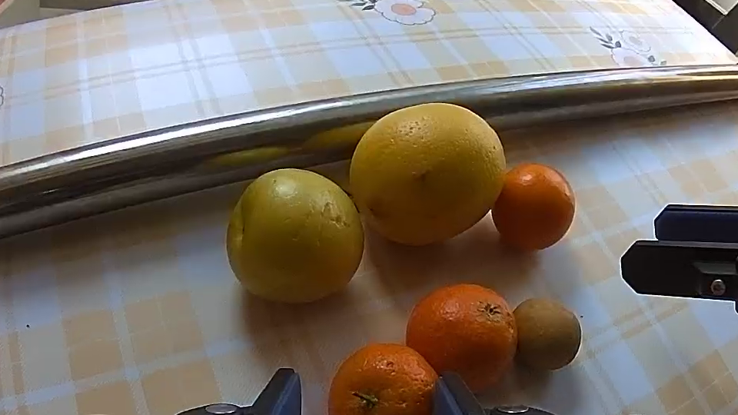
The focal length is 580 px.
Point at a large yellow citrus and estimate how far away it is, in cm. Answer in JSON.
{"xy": [427, 172], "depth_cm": 20.1}
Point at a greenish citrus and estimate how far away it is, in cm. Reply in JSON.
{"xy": [294, 234], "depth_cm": 18.0}
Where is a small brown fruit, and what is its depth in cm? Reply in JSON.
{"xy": [547, 334], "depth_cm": 19.6}
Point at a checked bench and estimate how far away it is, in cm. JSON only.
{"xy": [67, 343], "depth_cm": 18.1}
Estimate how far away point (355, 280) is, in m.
0.220
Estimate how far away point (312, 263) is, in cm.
18.5
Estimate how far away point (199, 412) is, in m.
0.101
